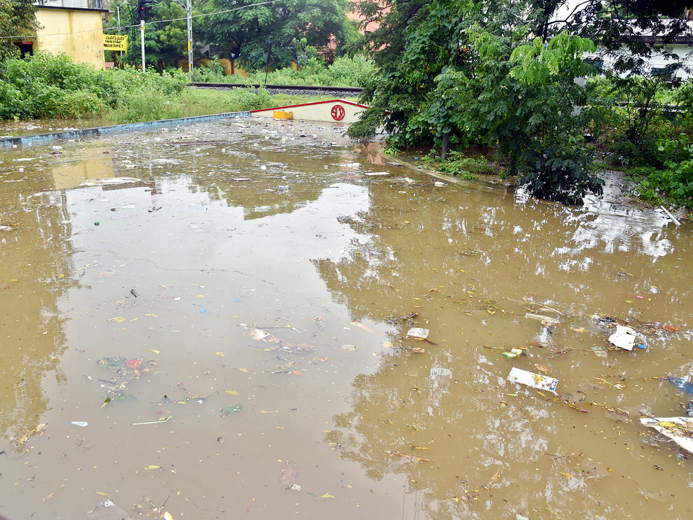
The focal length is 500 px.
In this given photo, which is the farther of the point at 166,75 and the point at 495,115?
the point at 166,75

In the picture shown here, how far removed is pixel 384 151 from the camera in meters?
10.8

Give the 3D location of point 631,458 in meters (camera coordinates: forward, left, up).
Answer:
(2.51, -1.43, -0.99)

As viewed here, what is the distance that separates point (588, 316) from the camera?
389 centimetres

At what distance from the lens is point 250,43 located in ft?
112

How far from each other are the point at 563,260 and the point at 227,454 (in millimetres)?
3891

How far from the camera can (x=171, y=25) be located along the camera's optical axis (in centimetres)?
3550

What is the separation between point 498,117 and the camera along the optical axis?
7008 millimetres

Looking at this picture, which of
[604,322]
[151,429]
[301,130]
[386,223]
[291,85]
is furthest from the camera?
[291,85]

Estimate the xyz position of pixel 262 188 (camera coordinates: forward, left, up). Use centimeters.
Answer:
(747, 125, 107)

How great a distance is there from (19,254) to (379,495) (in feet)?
13.8

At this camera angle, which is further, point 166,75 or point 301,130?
point 166,75

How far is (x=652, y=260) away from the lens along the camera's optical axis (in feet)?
16.8

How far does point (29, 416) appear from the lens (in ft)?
8.77

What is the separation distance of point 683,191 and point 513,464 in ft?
20.1

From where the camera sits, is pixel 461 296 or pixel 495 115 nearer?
pixel 461 296

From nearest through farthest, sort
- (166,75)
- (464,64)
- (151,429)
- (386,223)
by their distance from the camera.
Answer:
1. (151,429)
2. (386,223)
3. (464,64)
4. (166,75)

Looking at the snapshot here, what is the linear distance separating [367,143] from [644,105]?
19.9 ft

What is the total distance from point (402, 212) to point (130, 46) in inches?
1592

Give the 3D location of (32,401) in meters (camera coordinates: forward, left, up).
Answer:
(2.79, 1.75, -0.79)

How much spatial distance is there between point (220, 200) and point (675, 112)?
8.55 meters

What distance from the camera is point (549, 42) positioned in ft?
20.8

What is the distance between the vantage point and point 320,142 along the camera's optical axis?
487 inches
